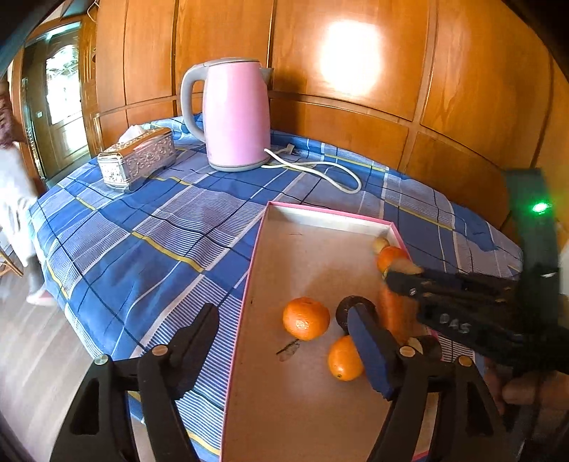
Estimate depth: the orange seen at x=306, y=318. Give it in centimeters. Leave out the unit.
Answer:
16.9
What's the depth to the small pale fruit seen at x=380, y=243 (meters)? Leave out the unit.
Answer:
0.270
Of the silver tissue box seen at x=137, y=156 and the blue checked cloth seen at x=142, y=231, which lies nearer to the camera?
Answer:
blue checked cloth
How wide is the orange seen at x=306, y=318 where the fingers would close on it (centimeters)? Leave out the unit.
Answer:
4.1
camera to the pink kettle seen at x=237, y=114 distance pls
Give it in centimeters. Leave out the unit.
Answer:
35.5
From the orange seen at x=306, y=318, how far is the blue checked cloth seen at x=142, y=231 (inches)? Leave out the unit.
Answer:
10.7
